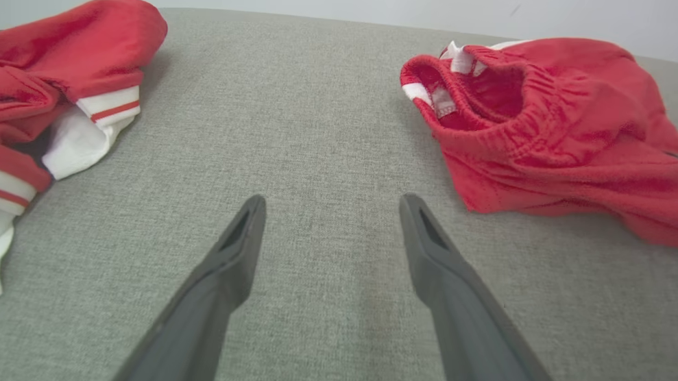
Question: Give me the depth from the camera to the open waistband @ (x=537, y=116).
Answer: ~0.148 m

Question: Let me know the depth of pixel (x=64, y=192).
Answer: ~0.175 m

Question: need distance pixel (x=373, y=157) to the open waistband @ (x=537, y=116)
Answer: ~0.088 m

